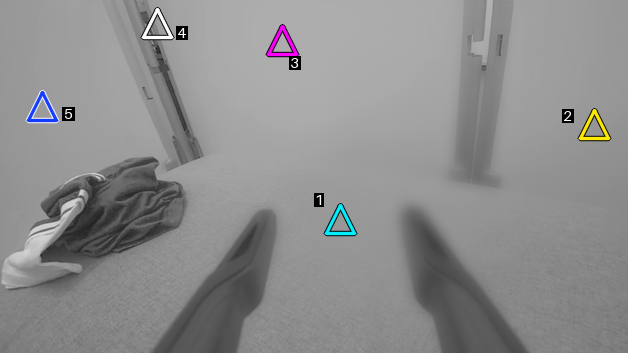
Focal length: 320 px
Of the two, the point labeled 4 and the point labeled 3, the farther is the point labeled 4.
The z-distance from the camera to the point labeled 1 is 35 cm.
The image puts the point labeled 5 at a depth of 75 cm.
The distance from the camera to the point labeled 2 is 51 cm.
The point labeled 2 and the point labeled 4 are 123 cm apart.
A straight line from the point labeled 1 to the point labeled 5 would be 80 cm long.
